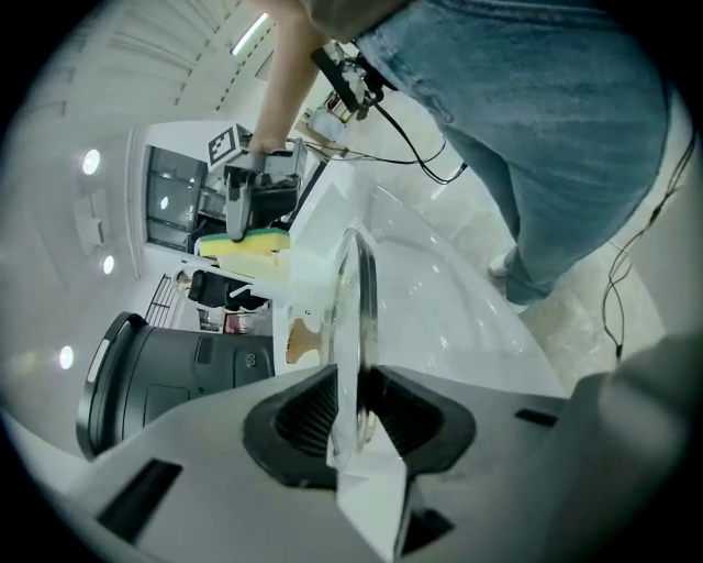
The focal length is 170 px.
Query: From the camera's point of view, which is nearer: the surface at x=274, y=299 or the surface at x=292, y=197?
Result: Closer: the surface at x=292, y=197
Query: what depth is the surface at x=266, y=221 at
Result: That's 26.2 centimeters.
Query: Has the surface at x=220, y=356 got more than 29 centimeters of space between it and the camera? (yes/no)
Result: yes
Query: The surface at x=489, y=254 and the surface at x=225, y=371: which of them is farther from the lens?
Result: I think the surface at x=489, y=254.
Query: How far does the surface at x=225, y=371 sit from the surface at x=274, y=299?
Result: Somewhere around 28.7 centimeters.
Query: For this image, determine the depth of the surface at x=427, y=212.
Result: Around 103.6 centimeters.
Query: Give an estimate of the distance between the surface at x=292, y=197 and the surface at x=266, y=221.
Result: It's about 6.4 centimeters.
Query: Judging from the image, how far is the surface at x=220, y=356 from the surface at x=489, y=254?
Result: Estimated: 126.0 centimeters.
